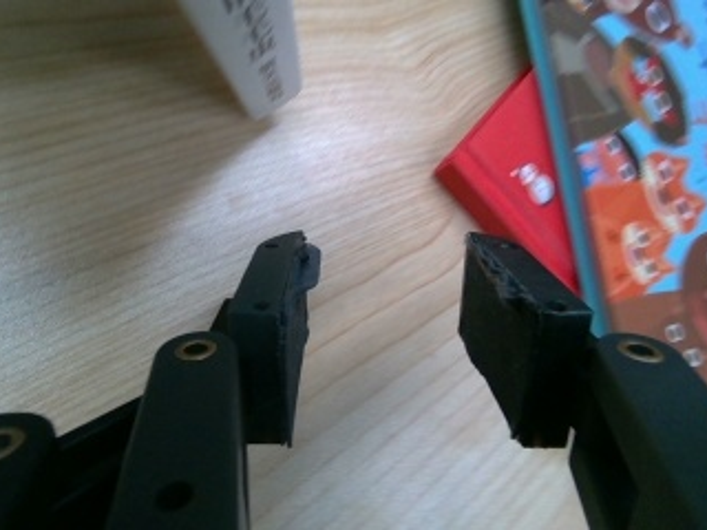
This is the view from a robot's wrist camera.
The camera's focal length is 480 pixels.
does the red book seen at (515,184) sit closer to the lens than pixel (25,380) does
No.
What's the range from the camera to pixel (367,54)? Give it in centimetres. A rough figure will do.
Close to 15 cm.
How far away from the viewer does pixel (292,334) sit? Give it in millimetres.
About 81 mm.
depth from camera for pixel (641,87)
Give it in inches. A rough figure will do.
It's about 7 in away.
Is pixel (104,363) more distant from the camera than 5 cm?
Yes.
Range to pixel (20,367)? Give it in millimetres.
Approximately 91 mm.
